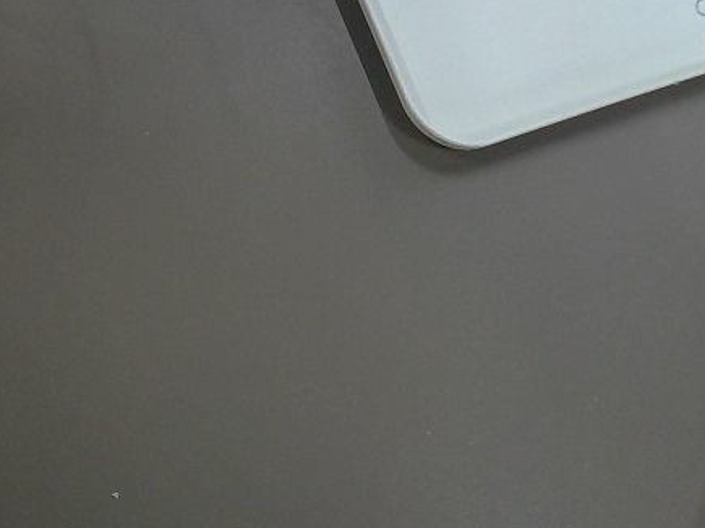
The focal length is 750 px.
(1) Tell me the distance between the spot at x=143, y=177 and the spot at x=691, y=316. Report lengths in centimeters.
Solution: 29.6 cm.
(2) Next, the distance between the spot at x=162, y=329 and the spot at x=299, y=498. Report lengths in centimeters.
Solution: 9.4 cm.
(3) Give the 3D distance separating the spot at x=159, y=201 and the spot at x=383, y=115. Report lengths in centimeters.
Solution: 12.2 cm.
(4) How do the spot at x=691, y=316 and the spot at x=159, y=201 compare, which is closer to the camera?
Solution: The spot at x=159, y=201.
